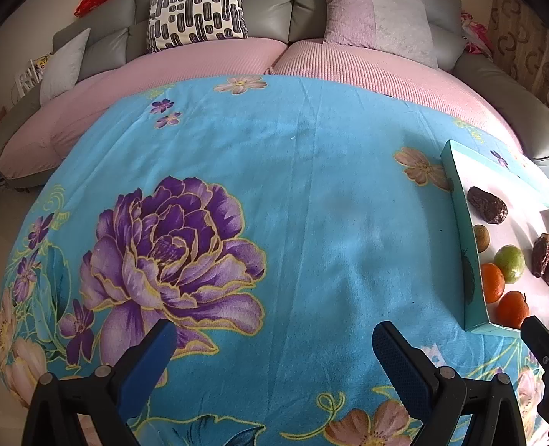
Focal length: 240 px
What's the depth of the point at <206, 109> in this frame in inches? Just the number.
12.1
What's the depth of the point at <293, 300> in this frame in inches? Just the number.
6.2
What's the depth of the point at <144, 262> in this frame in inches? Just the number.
6.7
